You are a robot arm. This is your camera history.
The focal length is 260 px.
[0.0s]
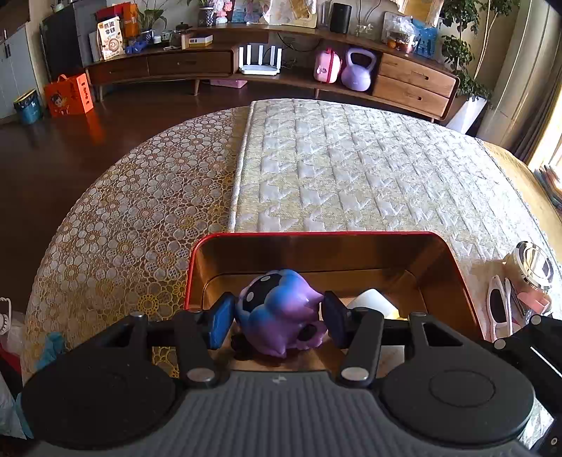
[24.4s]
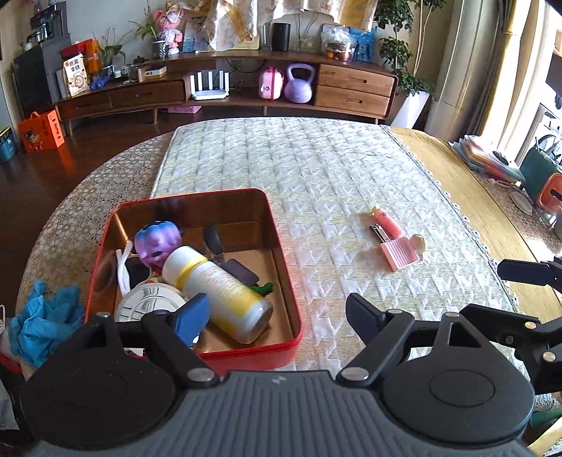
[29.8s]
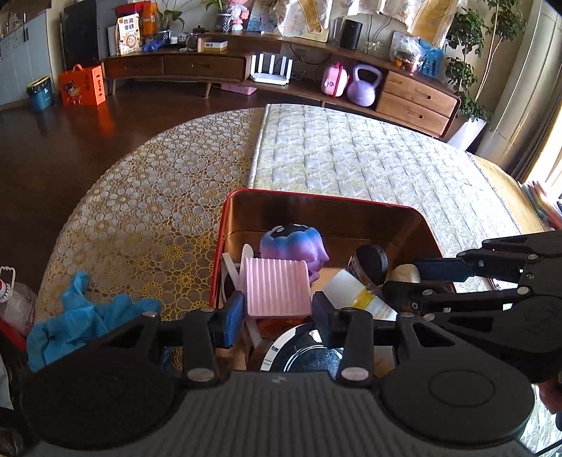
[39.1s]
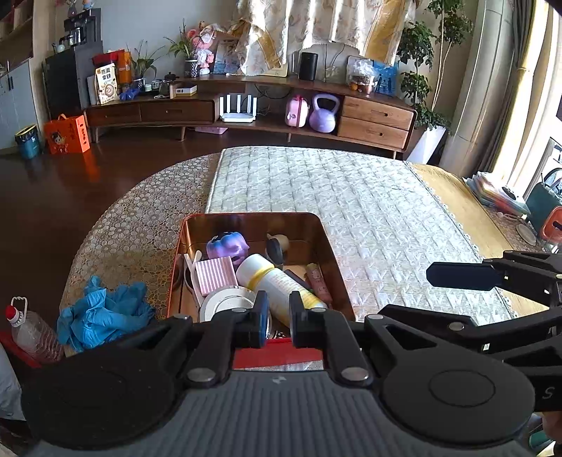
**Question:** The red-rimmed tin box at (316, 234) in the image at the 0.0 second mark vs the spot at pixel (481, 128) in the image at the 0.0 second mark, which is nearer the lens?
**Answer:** The red-rimmed tin box at (316, 234) in the image at the 0.0 second mark

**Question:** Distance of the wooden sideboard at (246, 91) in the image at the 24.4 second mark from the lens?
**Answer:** Around 166.3cm

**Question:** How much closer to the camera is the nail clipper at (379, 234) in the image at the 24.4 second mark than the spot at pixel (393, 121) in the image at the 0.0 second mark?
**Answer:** 8.3cm

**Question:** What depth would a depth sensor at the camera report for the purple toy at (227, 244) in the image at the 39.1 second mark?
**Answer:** Around 31.1cm

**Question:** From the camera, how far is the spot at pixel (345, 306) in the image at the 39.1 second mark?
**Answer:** Around 27.0cm

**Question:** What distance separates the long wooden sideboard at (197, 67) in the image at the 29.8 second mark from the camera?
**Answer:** Around 139.5cm

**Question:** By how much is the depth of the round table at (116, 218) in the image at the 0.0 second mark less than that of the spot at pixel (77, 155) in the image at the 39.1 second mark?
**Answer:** 138.4cm

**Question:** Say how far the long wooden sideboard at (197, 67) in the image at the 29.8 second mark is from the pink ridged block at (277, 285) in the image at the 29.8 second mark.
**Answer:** Around 173.8cm

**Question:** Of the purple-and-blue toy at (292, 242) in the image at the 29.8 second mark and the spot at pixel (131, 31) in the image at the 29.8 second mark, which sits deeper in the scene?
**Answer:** The spot at pixel (131, 31) in the image at the 29.8 second mark

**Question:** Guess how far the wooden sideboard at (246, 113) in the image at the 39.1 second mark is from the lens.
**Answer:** Around 177.7cm

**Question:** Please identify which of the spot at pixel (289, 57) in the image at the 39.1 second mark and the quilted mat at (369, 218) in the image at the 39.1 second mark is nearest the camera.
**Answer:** The quilted mat at (369, 218) in the image at the 39.1 second mark

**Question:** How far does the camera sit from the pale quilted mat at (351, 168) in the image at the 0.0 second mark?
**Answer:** Around 32.0cm

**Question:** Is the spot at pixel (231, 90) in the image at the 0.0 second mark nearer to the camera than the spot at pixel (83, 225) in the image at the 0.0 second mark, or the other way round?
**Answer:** The spot at pixel (83, 225) in the image at the 0.0 second mark

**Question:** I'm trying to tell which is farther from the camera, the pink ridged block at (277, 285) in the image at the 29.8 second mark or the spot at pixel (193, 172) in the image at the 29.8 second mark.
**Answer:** The spot at pixel (193, 172) in the image at the 29.8 second mark

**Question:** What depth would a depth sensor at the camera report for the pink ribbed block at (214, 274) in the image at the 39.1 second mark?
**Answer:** Around 29.0cm

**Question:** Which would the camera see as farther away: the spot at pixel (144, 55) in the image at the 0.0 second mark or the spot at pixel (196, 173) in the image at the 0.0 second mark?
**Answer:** The spot at pixel (144, 55) in the image at the 0.0 second mark

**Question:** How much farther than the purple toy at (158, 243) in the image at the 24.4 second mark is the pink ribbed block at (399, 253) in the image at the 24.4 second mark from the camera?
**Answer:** Around 6.9cm

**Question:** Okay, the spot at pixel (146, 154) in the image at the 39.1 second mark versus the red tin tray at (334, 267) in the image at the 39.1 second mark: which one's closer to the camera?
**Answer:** The red tin tray at (334, 267) in the image at the 39.1 second mark

